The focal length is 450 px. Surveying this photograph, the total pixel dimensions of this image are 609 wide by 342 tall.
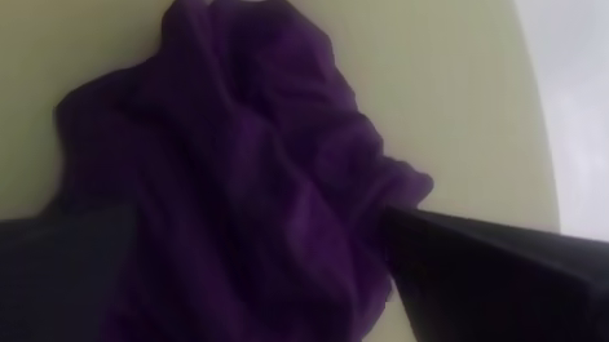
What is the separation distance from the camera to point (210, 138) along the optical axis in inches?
7.13

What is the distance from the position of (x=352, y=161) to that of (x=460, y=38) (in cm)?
32.4

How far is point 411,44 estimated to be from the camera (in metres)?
0.43

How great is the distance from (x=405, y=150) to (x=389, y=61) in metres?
0.09

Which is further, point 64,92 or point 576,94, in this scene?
point 576,94

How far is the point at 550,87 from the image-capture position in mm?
627

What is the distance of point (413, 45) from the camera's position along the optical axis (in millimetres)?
431

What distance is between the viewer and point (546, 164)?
49.9cm

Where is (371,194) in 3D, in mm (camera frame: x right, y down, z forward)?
(32, 12, 211)

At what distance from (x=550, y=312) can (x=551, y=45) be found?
28.01 inches

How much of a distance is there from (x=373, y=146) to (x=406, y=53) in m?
0.21

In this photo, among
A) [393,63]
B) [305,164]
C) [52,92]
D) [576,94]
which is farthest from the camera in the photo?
[576,94]

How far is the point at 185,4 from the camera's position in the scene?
0.787ft

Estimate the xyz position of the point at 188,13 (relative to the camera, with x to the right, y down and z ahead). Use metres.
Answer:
(-0.065, -0.088, 0.232)

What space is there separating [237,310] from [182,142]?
75 mm

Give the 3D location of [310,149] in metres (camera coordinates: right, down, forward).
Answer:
(0.003, -0.011, 0.230)

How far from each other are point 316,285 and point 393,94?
27.1 cm

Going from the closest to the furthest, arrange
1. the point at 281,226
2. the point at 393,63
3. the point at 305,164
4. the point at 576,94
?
the point at 281,226 < the point at 305,164 < the point at 393,63 < the point at 576,94

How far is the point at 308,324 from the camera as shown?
0.549 feet

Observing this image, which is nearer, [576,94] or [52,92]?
[52,92]

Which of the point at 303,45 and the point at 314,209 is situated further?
the point at 303,45

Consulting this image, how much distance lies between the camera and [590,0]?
0.56m

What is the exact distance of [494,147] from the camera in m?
0.45
